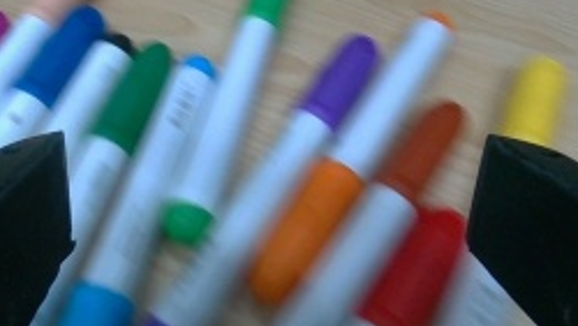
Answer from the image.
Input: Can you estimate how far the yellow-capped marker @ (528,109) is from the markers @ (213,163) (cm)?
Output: 11.4 centimeters
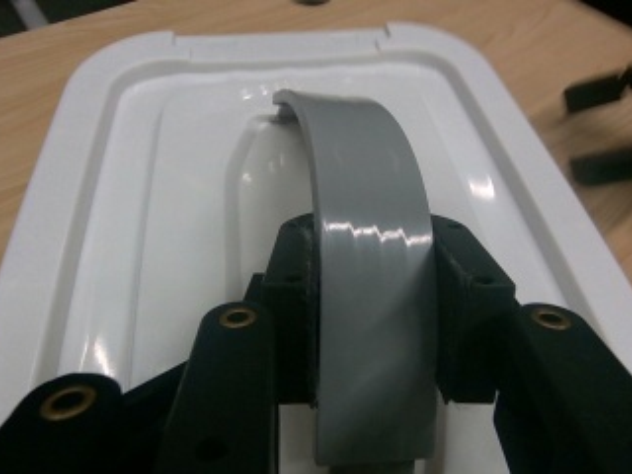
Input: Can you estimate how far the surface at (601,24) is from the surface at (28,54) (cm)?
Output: 57.0 centimeters
